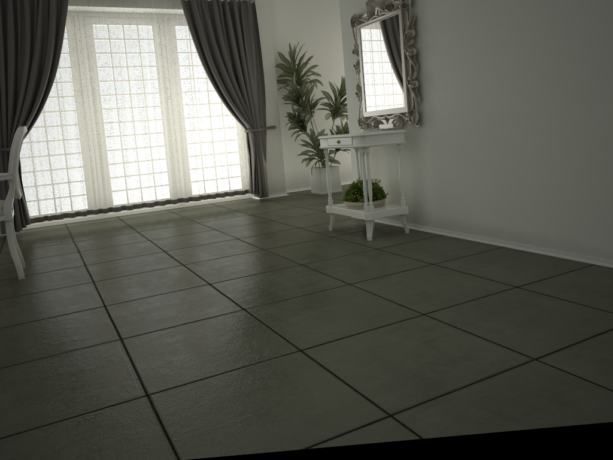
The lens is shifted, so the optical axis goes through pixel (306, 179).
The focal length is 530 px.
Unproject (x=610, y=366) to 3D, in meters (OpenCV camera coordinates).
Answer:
(1.00, 0.61, 1.73)

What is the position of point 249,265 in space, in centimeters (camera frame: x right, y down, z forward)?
(-38, 57, 352)

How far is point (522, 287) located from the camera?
2592 mm

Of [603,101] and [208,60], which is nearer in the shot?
[603,101]

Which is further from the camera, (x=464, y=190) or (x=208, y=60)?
(x=208, y=60)

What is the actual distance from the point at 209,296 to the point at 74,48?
14.2 feet

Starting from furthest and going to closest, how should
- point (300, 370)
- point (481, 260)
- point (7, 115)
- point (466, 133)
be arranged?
point (7, 115), point (466, 133), point (481, 260), point (300, 370)

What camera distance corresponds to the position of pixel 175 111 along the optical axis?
6.60 meters

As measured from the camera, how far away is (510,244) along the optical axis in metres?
3.42

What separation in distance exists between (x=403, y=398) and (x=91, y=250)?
3.56m

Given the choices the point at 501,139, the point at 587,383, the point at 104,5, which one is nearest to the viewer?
the point at 587,383

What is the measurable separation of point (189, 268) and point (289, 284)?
2.98 feet

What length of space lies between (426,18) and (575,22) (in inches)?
48.1

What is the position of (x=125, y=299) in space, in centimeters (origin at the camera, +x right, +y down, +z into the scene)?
(-102, 67, 297)

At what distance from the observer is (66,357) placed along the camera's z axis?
86.4 inches

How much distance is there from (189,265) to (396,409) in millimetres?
2349

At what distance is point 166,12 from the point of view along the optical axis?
647cm

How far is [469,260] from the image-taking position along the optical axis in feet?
10.4

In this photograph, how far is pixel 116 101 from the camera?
654 centimetres

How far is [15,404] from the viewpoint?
1.81 metres

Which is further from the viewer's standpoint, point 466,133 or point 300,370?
point 466,133

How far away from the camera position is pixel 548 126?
3.07 m

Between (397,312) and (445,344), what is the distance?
0.40 m
